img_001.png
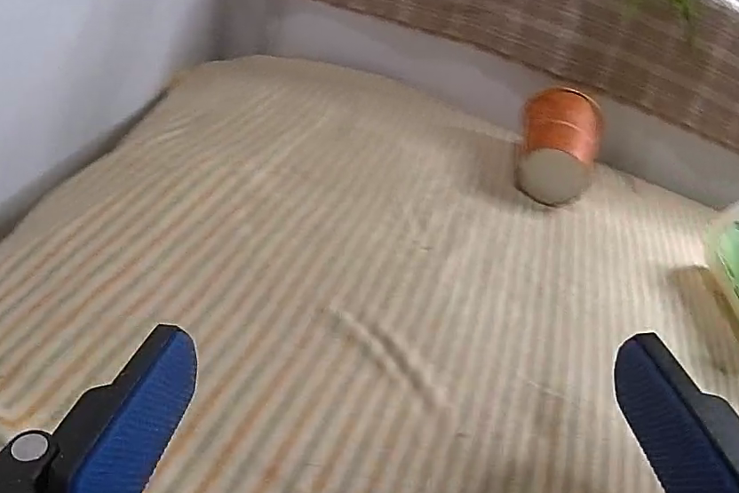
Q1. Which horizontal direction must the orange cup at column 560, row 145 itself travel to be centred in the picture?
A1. Left

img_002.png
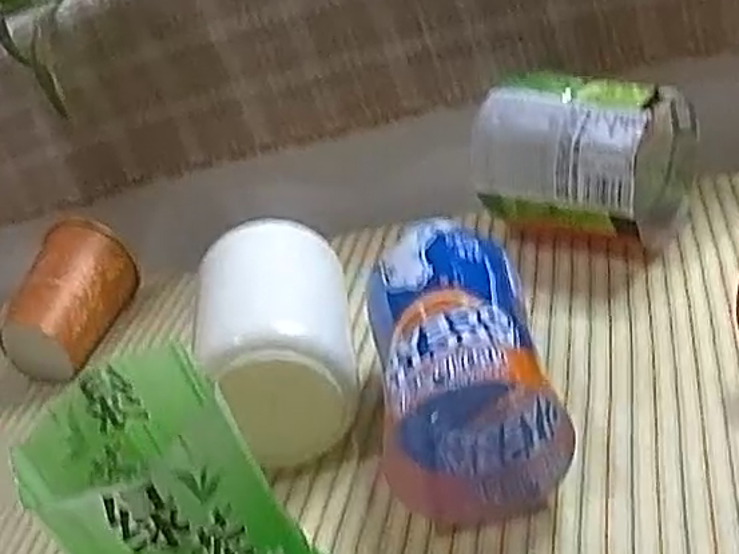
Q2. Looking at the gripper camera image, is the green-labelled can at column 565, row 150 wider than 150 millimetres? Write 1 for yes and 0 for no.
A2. 0

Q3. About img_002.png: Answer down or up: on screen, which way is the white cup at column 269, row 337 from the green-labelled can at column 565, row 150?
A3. Down

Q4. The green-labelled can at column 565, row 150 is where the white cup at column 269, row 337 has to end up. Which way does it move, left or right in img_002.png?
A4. Right

